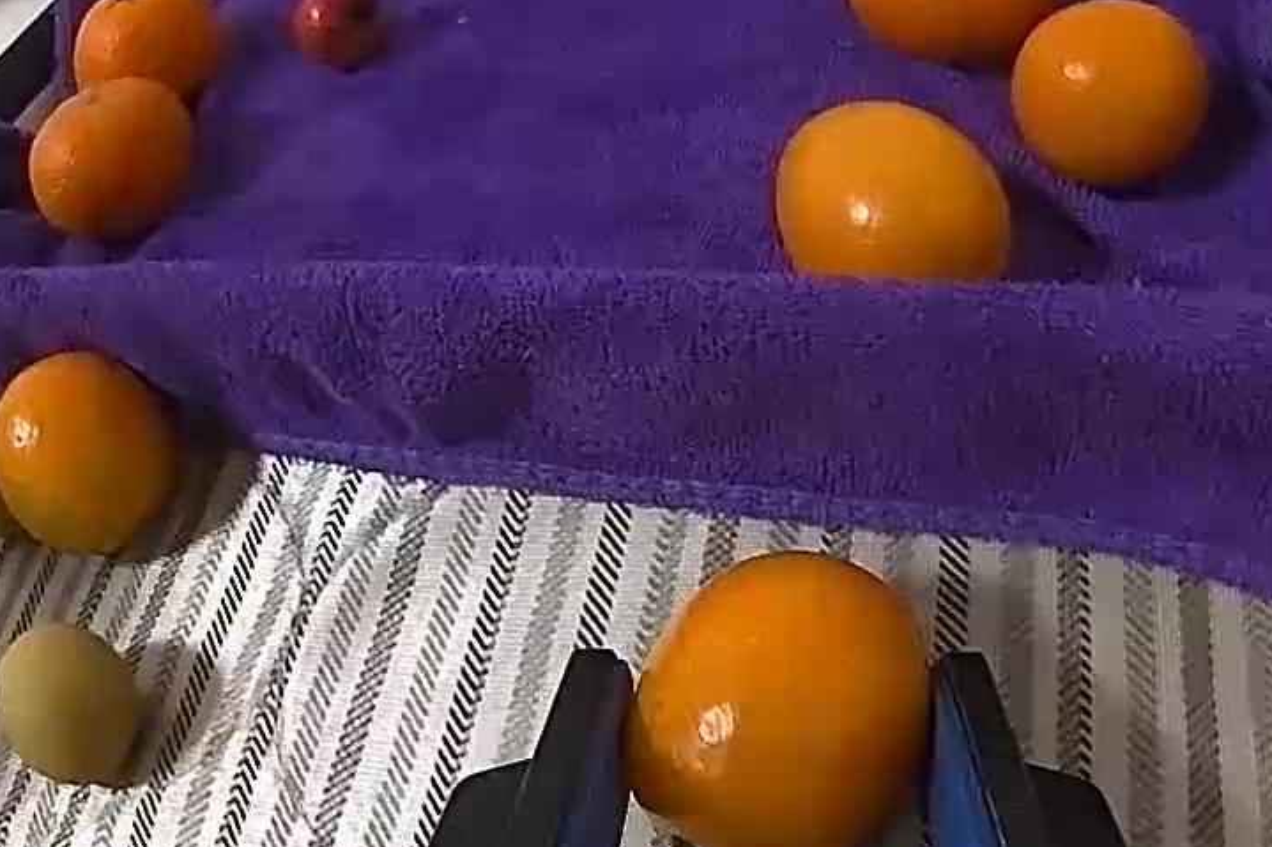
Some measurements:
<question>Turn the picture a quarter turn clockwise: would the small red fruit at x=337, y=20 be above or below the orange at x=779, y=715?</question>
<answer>Above</answer>
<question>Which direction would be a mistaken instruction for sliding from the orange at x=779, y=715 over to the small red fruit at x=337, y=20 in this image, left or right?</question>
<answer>Right</answer>
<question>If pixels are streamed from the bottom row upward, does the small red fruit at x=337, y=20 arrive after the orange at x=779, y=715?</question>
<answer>Yes</answer>
